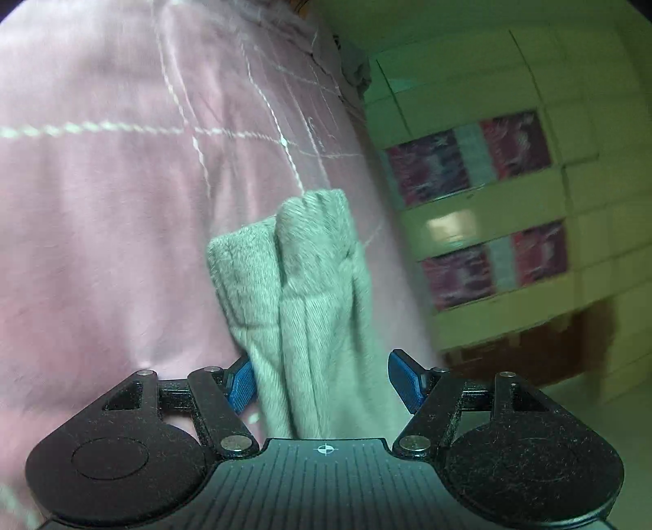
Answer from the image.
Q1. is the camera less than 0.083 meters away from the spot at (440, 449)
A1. Yes

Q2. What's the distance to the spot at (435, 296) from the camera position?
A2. ~2.00 meters

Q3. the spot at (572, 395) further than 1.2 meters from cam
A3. Yes

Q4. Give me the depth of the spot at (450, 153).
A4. ~1.62 meters

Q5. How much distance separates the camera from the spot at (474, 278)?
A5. ~1.89 meters

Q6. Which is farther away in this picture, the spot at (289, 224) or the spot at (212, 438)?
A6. The spot at (289, 224)

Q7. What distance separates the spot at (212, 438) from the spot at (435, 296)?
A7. ~2.09 meters

